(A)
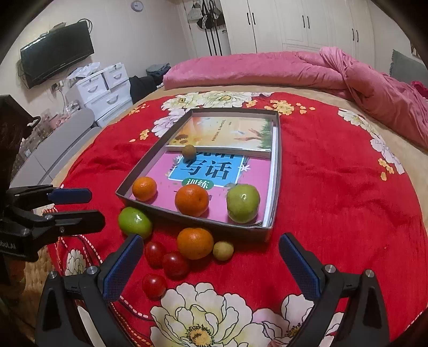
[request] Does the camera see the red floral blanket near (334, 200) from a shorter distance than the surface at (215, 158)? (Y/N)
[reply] Y
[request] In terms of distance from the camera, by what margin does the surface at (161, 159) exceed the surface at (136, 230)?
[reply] 0.118 m
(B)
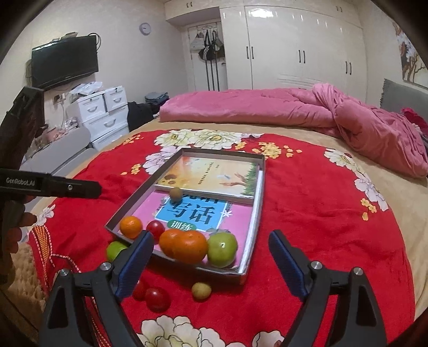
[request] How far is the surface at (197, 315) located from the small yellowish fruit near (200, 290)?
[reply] 0.033 m
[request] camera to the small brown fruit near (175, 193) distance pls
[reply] 0.296 m
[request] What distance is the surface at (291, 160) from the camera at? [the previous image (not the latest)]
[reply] 0.247 m
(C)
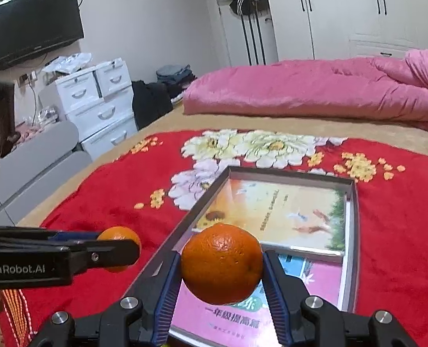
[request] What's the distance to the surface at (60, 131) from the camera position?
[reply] 1.093 m
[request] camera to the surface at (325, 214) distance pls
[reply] 0.309 m
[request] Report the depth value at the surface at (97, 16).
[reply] 1.515 m
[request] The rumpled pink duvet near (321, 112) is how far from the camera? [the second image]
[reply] 0.573 m
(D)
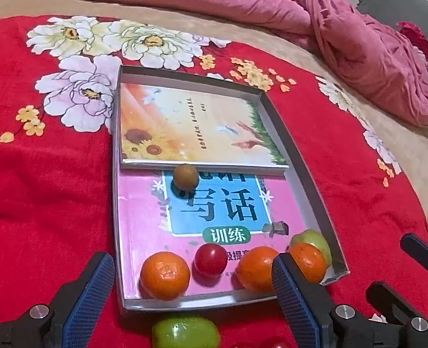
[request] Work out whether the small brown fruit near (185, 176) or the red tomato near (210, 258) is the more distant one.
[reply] The small brown fruit
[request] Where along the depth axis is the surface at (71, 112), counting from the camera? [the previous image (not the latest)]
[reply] 1.196 m
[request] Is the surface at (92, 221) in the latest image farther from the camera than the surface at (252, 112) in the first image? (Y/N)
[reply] N
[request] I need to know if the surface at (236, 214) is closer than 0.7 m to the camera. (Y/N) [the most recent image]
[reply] Y
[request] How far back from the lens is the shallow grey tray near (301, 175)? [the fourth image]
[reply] 0.336 m
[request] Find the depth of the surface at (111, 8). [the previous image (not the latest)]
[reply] 1.602 m
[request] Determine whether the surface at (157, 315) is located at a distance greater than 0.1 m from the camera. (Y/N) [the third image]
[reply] N
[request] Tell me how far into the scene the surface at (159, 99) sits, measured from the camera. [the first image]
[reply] 0.581 m
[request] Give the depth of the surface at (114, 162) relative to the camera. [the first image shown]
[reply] 0.347 m
